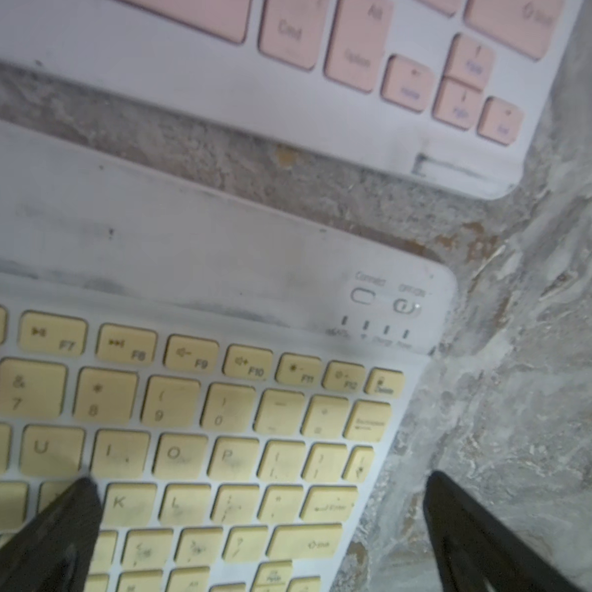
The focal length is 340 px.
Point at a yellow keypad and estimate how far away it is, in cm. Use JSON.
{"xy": [51, 433], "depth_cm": 8.6}
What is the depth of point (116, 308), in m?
0.081
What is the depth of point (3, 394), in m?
0.080
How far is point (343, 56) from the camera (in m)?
0.077
